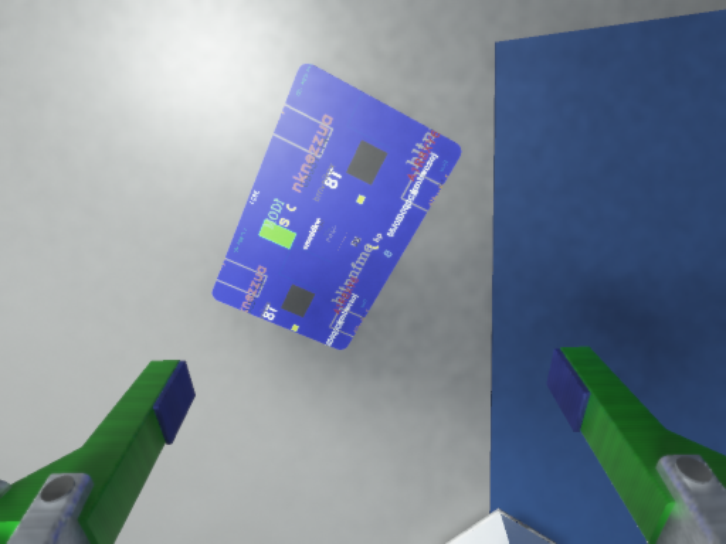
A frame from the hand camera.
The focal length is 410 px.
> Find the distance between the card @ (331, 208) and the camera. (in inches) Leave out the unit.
5.3
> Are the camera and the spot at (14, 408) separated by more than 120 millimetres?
Yep.
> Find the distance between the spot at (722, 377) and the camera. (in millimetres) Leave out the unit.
164
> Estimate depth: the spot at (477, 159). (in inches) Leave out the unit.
5.1
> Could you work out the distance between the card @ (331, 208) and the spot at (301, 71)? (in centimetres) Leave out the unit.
4.1
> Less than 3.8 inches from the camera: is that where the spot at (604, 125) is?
Nope.
